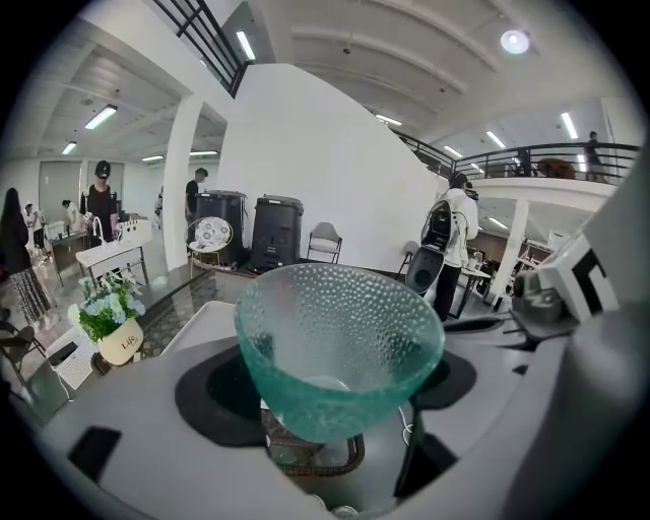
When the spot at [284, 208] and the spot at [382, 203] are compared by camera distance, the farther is the spot at [382, 203].
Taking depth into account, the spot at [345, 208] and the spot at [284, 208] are 1.1 metres apart.
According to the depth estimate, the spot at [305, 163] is 2.1 metres from the camera.
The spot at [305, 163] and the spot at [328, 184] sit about 0.5 metres from each other.
